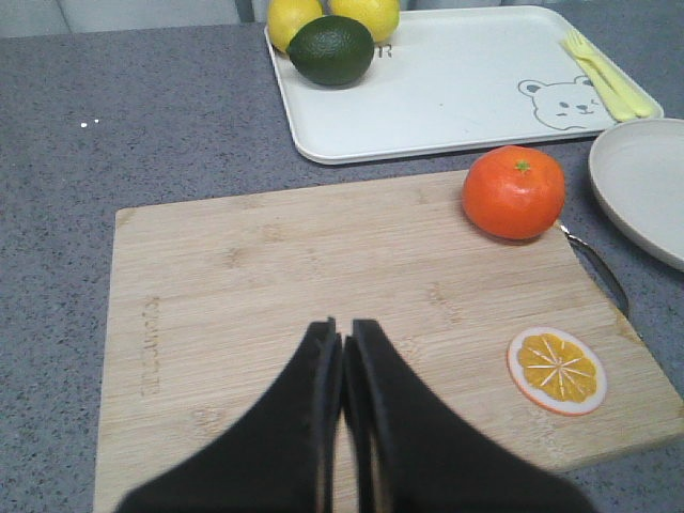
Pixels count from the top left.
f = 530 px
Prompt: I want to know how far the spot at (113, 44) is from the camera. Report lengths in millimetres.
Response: Approximately 569 mm

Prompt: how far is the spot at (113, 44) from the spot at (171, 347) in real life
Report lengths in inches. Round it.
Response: Approximately 16 in

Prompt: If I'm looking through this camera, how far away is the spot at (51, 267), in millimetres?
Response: Approximately 366 mm

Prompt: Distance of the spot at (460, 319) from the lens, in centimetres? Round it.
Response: Approximately 34 cm

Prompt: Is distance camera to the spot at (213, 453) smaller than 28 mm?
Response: No

